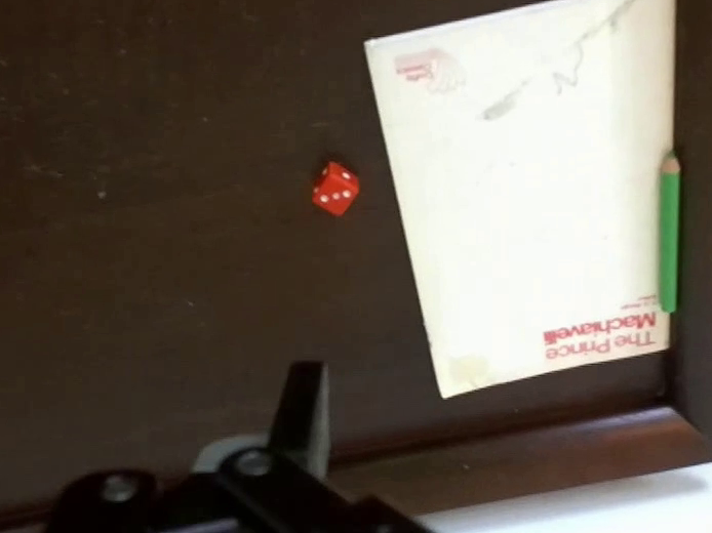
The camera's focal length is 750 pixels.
The segment joining the white book at pixel <525, 93> and the dice at pixel <339, 182> has a length of 0.089 meters.
